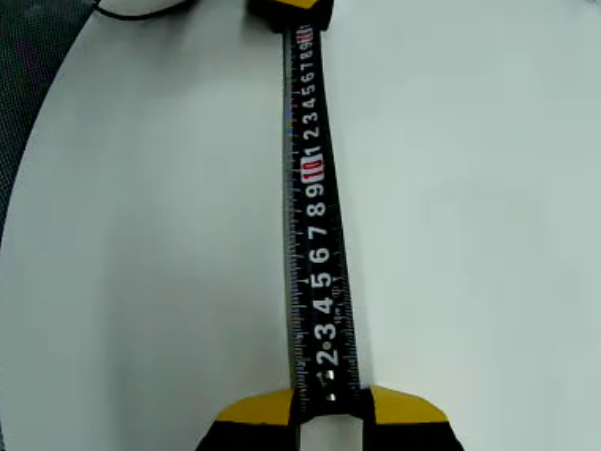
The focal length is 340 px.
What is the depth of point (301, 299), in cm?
12.1
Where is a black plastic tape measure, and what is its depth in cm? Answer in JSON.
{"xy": [323, 342], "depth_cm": 11.4}
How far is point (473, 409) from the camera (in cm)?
12.3
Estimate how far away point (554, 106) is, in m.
0.177
